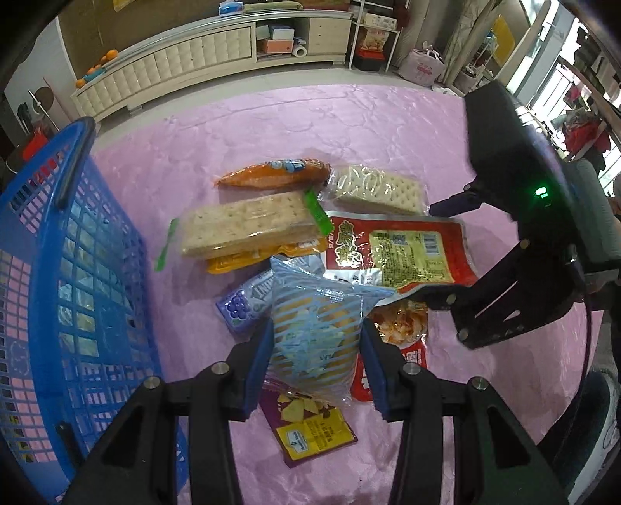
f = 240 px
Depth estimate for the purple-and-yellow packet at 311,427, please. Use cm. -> The depth is 13.8 centimeters.
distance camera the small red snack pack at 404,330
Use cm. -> Around 17.0 centimeters.
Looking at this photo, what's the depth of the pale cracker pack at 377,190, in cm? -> About 21.4 centimeters.
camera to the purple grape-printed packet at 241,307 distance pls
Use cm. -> Maybe 15.6 centimeters.
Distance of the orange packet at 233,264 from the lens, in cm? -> About 16.7 centimeters from the camera.
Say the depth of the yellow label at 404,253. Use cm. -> I'd estimate 19.3 centimeters.
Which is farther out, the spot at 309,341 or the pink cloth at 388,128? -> The pink cloth at 388,128 is more distant.
